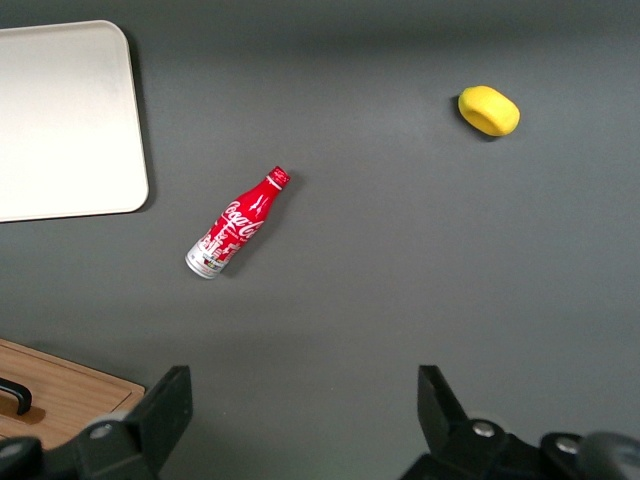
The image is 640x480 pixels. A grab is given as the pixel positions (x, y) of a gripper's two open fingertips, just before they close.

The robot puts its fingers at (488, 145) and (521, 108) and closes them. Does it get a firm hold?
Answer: Yes

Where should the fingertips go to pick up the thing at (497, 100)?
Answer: [[472, 134], [502, 90]]

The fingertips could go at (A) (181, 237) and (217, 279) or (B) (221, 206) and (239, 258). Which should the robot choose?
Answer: B

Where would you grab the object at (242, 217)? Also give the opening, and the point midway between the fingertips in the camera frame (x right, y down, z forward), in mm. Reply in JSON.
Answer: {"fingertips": [[223, 204], [260, 238]], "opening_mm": 71, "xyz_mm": [-118, -27, 548]}

